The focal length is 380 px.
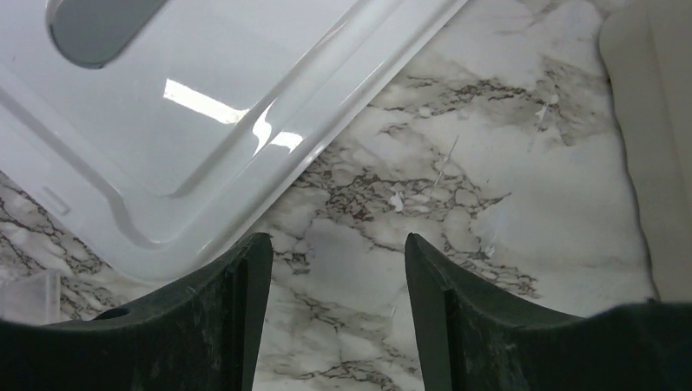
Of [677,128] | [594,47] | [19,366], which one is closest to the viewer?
[19,366]

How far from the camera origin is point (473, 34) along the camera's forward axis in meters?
0.18

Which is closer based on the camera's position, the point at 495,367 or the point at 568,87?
the point at 495,367

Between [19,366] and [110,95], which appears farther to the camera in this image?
[110,95]

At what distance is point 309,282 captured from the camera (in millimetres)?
193

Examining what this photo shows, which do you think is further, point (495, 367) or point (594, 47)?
point (594, 47)

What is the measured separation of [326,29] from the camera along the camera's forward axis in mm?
166

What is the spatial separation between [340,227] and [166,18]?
123 millimetres

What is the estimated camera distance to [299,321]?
19.5 centimetres

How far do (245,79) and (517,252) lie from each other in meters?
0.16

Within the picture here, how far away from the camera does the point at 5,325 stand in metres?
0.04

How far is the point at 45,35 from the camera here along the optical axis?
0.16 metres

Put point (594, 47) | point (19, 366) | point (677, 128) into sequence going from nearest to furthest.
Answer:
point (19, 366) → point (677, 128) → point (594, 47)

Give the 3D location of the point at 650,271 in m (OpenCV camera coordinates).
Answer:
(0.164, 0.041, 0.199)

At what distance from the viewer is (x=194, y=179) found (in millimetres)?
172

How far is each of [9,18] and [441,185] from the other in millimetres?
206

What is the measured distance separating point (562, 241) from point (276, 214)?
0.15 metres

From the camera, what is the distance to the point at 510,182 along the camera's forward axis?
191 millimetres

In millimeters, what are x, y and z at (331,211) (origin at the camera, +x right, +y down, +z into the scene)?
(-7, 8, 190)

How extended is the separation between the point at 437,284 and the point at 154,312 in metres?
0.06

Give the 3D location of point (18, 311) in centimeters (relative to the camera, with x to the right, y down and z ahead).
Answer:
(-16.4, 5.8, 18.9)

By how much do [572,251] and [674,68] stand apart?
3.78 inches

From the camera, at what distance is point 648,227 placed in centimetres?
18.7
